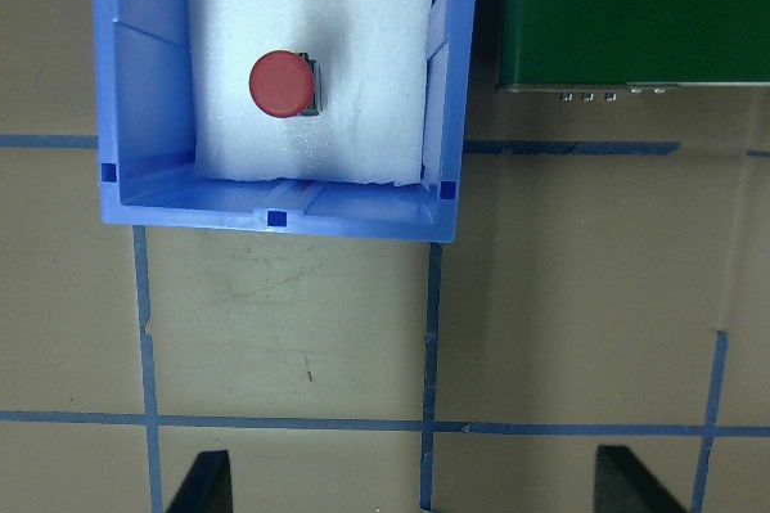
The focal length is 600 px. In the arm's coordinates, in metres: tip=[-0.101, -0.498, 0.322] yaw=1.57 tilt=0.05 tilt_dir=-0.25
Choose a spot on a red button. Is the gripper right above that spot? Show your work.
Red button: pixel (282, 82)
Going straight down, the gripper lands at: (385, 256)
Gap right in the picture ~ -0.060 m
Gap up in the picture ~ 0.123 m
Picture right, in the arm's axes = (cos(yaw), sin(yaw)) = (cos(1.57), sin(1.57)) = (0.001, 1.000)
Picture up, in the arm's axes = (-sin(yaw), cos(yaw)) = (-1.000, 0.001)
Move = gap right * picture right + gap up * picture up = -0.060 * (0.001, 1.000) + 0.123 * (-1.000, 0.001) = (-0.123, -0.060) m
Target = tip + move = (-0.101, -0.498) + (-0.123, -0.060) = (-0.224, -0.558) m
Distance to move = sqrt((-0.123)**2 + (-0.060)**2) = 0.137 m
Lined up (within 0.02 m)? 0.137 >= 0.02, so no
